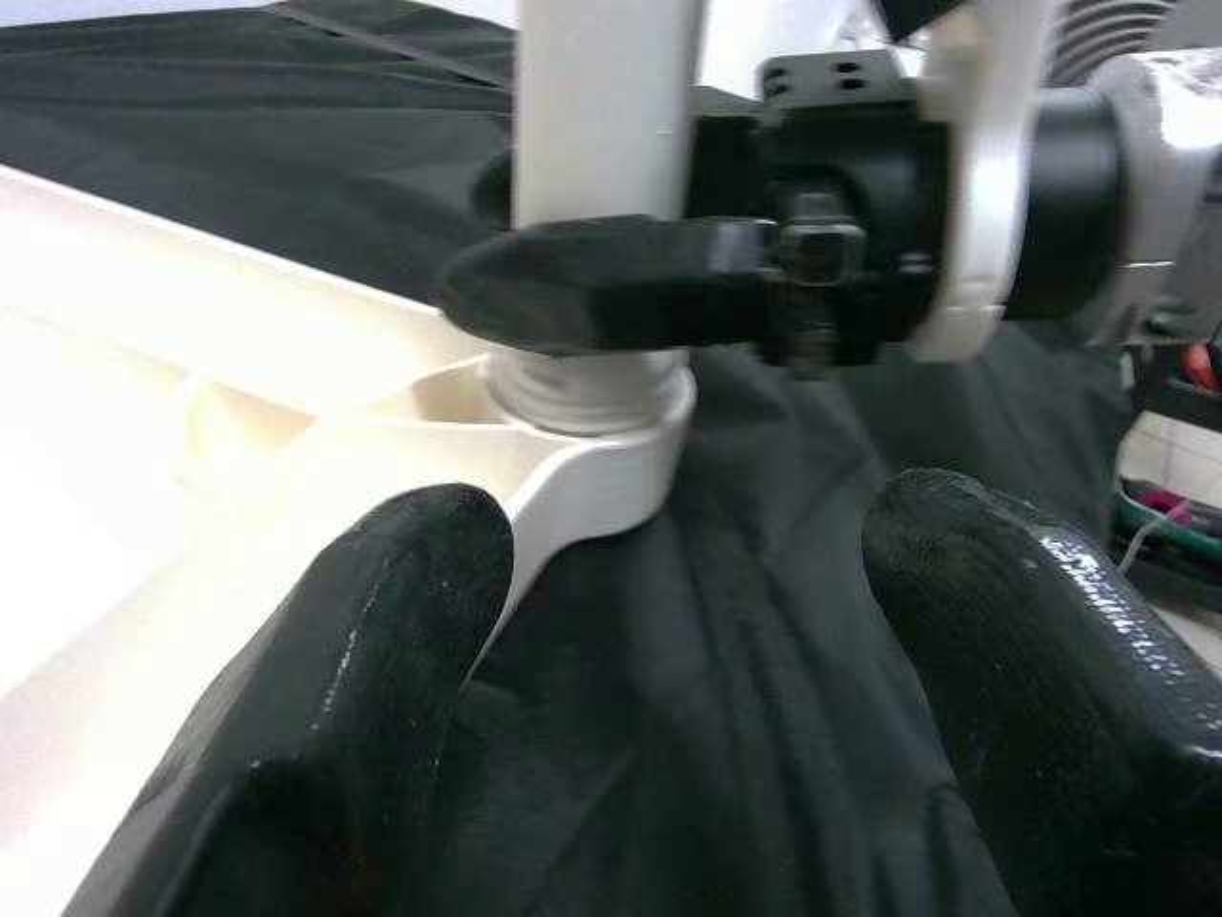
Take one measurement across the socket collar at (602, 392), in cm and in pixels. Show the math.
Actual size ≈ 5.3 cm
Edge pixels: (485, 390), (689, 394)
Apparent size = √((689 - 485)² + (394 - 390)²) = 204 px
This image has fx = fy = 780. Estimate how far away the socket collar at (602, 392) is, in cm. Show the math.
Depth = focal length · actual size / apparent size = 780 · 5.3 / 204 = 20.3 cm
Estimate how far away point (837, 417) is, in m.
0.27
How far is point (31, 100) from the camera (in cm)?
38.9
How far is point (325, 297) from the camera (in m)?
0.22
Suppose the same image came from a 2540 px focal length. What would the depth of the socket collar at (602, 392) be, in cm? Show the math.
Depth = focal length · actual size / apparent size = 2540 · 5.3 / 204 = 66.0 cm
